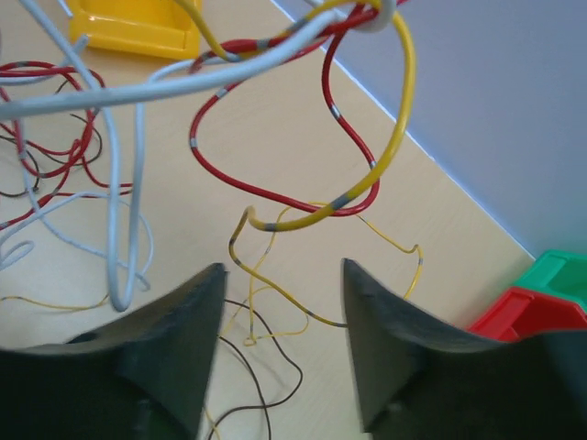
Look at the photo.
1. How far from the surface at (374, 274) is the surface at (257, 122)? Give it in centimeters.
about 21.5 centimeters
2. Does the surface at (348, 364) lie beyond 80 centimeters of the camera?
no
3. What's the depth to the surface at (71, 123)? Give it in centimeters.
about 32.3 centimeters
